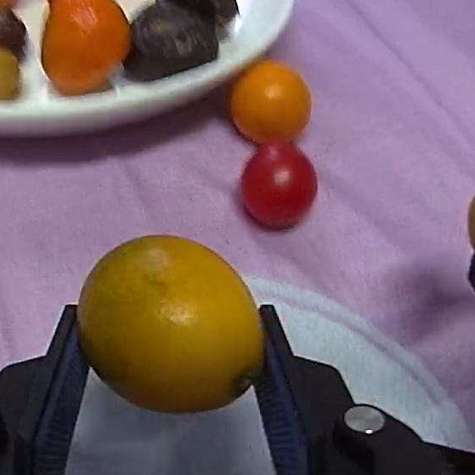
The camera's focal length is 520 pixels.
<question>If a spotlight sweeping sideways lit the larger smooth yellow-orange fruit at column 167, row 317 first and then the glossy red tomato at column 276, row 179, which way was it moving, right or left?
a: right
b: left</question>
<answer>a</answer>
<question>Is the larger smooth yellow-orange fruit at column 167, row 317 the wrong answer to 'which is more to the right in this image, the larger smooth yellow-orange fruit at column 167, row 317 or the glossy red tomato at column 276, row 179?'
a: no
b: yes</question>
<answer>b</answer>
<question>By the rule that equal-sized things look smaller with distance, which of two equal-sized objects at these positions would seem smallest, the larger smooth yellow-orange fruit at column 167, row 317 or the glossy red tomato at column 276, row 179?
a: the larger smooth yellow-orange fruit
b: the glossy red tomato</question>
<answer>b</answer>
